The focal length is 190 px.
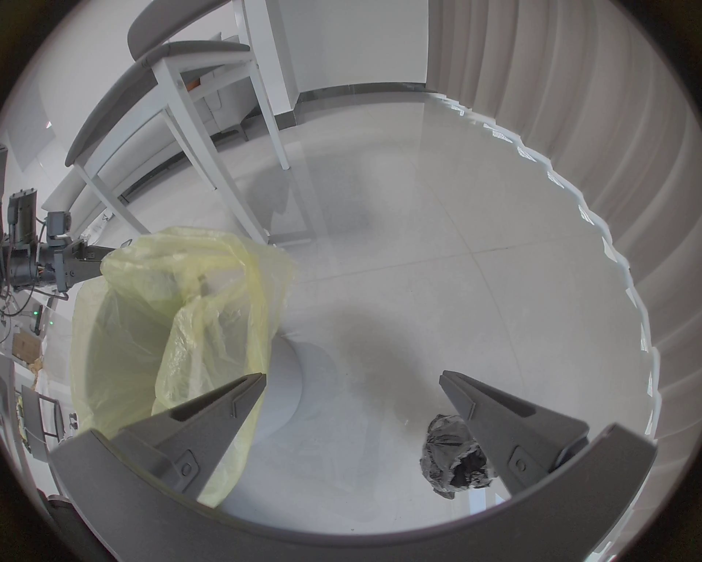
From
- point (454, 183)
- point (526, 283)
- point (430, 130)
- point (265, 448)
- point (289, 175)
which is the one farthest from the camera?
point (430, 130)

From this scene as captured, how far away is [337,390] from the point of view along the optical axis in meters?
0.279

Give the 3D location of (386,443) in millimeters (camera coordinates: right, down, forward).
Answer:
(54, 246, 232)

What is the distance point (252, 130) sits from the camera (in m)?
0.992

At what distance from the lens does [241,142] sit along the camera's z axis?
889 mm

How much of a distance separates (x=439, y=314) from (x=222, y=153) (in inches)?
52.77

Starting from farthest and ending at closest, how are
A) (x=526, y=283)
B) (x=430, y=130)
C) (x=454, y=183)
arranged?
(x=430, y=130) > (x=454, y=183) > (x=526, y=283)

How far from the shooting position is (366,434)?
0.241 meters

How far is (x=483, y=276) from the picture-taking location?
34.4cm

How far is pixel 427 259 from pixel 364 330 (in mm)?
195

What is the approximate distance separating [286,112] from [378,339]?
3.993ft

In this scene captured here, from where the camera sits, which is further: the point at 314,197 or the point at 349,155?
the point at 349,155

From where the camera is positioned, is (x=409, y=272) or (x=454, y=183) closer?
(x=409, y=272)

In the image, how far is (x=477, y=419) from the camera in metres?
0.058

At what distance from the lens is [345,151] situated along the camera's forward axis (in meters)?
0.637

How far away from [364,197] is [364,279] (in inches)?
10.07

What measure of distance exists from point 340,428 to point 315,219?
448 mm

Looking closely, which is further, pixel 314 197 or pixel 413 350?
pixel 314 197

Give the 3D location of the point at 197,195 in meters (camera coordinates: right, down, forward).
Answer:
(-0.678, -0.379, 0.647)

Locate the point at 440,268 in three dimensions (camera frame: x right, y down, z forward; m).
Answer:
(0.181, -0.026, 0.364)

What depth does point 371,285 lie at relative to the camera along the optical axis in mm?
360

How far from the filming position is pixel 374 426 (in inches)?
9.72

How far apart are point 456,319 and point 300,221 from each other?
420mm
